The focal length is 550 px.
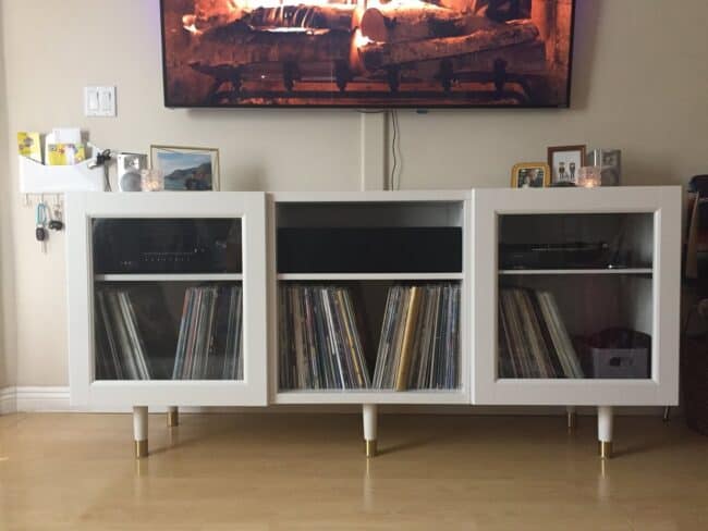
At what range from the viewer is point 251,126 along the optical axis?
1.85 meters

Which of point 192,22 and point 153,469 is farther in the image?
point 192,22

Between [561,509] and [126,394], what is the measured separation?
1123 millimetres

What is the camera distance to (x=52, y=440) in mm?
1659

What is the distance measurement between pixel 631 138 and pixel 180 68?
1.50m

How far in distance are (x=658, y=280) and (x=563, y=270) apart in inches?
9.4

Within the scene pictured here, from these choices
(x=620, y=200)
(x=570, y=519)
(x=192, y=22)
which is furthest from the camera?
(x=192, y=22)

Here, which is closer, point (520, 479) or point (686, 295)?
point (520, 479)

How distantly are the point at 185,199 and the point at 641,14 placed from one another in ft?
5.13

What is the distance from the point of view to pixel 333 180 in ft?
6.10

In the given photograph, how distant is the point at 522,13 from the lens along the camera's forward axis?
5.71ft

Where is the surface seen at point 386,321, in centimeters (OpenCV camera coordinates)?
(9, 16, 152)

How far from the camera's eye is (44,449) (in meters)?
1.58

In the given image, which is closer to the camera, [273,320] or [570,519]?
[570,519]

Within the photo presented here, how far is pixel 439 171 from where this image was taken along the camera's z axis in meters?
1.85

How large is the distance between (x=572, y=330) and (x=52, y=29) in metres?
1.91

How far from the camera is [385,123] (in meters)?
1.84

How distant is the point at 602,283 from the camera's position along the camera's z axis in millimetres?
1506

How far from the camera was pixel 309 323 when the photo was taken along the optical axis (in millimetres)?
1531

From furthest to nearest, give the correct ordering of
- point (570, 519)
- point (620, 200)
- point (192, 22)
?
point (192, 22) > point (620, 200) > point (570, 519)

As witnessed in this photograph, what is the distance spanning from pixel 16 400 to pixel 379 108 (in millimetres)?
1602

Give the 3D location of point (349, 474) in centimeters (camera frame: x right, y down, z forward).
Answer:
(-1, 53, 140)

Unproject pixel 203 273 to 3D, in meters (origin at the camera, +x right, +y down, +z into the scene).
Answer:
(-0.42, 0.02, 1.52)
